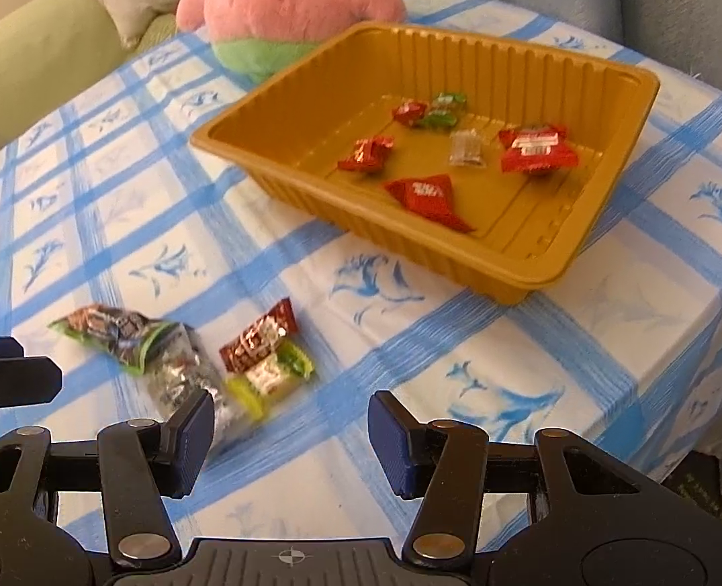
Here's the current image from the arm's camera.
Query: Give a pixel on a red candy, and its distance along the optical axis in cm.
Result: (260, 337), 28.1cm
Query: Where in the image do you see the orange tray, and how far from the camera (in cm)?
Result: (286, 106), 38.0cm
